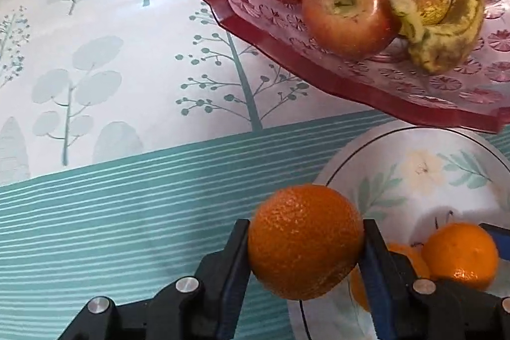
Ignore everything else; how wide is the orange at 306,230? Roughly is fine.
about 4cm

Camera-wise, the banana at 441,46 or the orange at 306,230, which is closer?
the orange

